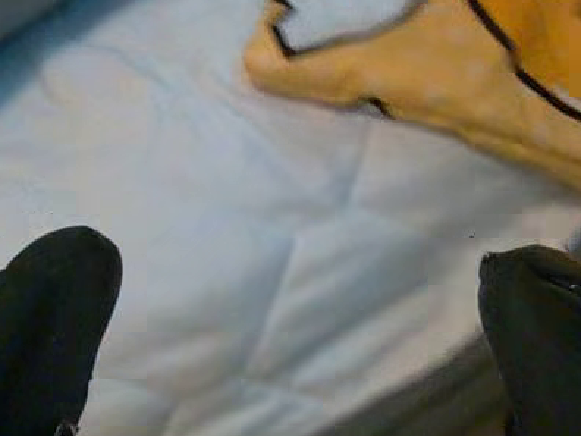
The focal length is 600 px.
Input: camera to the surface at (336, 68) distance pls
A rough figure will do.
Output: approximately 301 mm
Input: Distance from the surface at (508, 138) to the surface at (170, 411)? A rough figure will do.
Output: approximately 212 mm
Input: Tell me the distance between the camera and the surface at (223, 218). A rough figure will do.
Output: approximately 292 mm
